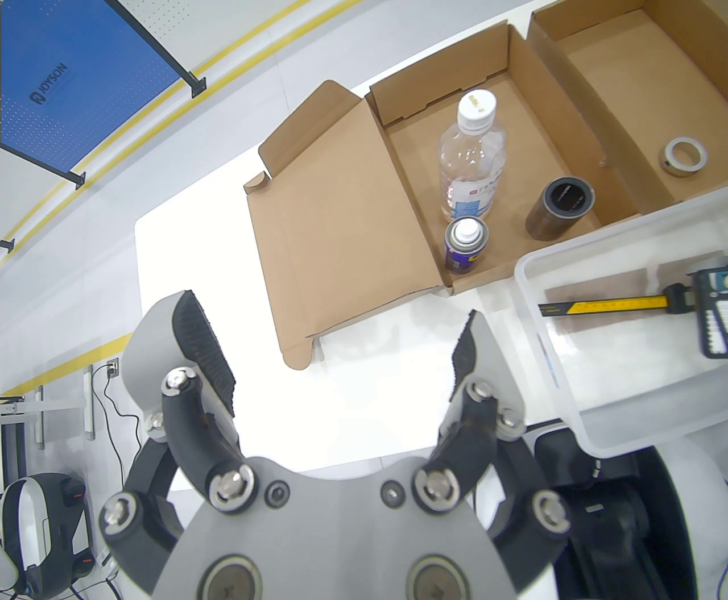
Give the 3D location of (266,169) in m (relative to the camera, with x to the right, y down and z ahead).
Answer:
(-0.149, -0.256, 0.512)

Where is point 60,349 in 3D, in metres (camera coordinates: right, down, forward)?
(-2.203, 0.360, 1.959)

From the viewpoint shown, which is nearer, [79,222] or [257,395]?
[257,395]

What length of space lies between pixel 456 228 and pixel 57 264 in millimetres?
3194

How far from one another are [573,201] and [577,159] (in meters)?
0.083

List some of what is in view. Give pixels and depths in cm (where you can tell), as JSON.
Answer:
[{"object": "water bottle", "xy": [472, 164]}, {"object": "small spray can", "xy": [467, 245], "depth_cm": 28.4}, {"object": "black cylinder", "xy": [559, 207], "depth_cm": 30.6}, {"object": "metal ring", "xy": [686, 155]}]

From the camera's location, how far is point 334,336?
0.425m

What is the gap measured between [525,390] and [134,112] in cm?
298.4

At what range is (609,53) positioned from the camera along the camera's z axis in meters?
0.342

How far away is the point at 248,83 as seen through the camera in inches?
68.83

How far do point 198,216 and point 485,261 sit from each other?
544 mm

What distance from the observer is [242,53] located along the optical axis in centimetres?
183.1

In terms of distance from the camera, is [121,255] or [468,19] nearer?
[468,19]

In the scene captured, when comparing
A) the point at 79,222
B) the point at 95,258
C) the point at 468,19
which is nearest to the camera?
the point at 468,19

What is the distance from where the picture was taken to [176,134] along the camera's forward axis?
1.900 meters

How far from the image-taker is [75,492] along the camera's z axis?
1.577 metres

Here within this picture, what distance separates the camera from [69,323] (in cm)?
195.3

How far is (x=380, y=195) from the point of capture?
0.370 meters
